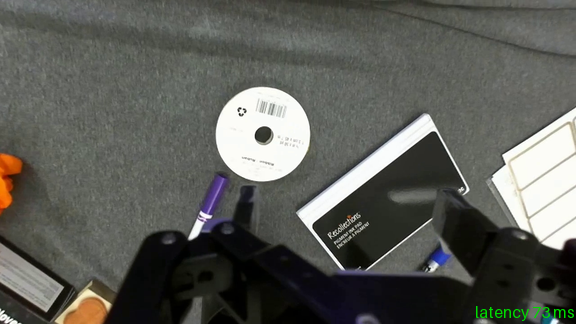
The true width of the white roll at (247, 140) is 10.1 centimeters.
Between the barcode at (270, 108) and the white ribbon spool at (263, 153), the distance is 4.9 centimeters.
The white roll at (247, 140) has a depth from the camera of 35.1 centimeters.
